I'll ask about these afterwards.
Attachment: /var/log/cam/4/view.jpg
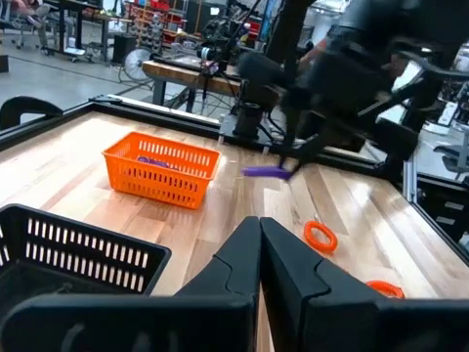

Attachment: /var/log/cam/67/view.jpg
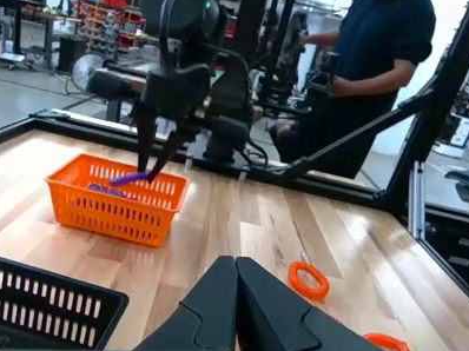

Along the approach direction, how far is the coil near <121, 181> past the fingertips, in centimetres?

36.0 cm

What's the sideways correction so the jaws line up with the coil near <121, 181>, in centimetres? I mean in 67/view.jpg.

Left: 11.6 cm

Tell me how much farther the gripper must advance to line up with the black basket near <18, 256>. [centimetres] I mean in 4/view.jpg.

15.2 cm

